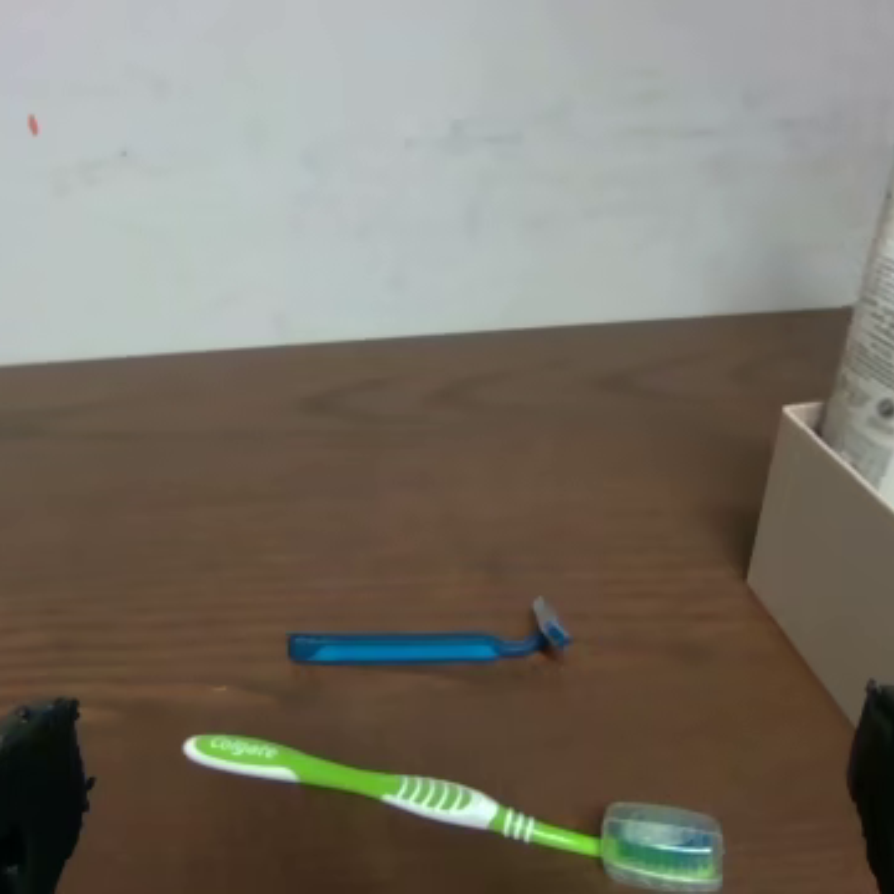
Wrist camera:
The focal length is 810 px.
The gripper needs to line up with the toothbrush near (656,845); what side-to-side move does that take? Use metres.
Roughly 0.064 metres right for the toothbrush near (656,845).
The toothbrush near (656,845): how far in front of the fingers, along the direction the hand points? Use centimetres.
Around 9.8 centimetres forward.
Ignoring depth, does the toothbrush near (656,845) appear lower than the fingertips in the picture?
Yes.
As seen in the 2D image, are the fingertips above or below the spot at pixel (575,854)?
In the 2D image, the fingertips are above the spot at pixel (575,854).
